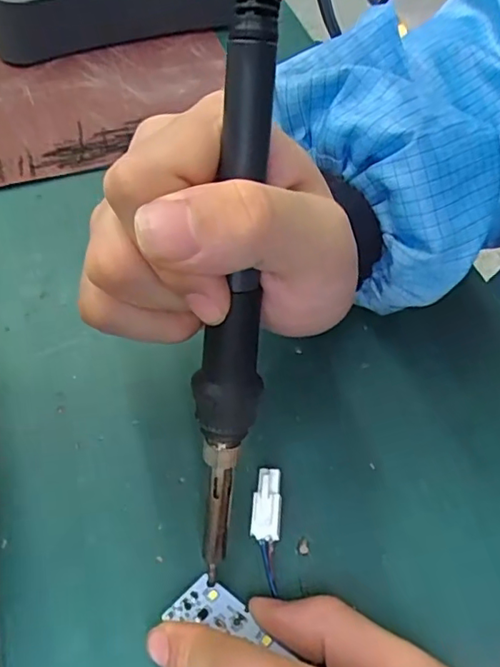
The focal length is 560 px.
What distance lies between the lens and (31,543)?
0.22 meters

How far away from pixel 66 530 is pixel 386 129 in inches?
7.70

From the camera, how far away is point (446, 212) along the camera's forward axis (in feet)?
0.68

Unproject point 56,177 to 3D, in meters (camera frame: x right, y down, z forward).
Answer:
(-0.113, -0.091, 0.314)

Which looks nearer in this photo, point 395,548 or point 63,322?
point 395,548

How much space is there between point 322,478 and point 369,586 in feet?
0.14

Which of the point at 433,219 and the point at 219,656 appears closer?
the point at 219,656

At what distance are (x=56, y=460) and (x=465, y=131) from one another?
211 millimetres

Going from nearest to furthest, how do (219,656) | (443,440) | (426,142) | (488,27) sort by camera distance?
(219,656) < (426,142) < (443,440) < (488,27)

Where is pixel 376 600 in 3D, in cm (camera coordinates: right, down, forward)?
(4.7, 10.0, 21.9)

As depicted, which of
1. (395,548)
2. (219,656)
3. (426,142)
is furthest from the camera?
(395,548)

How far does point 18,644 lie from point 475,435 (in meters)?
0.20

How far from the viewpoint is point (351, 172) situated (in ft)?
0.73

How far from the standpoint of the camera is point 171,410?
25.0 cm

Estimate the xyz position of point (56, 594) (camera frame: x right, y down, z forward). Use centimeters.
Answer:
(-7.2, 9.7, 21.1)

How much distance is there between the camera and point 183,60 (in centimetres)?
37.7

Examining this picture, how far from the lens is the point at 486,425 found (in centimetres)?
25.9

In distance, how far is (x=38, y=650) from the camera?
20.1 centimetres

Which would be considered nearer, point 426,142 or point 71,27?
point 426,142

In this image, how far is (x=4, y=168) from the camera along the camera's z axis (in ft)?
1.02

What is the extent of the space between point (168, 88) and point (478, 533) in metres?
0.31

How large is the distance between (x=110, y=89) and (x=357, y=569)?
1.022 ft

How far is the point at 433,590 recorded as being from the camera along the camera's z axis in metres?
0.22
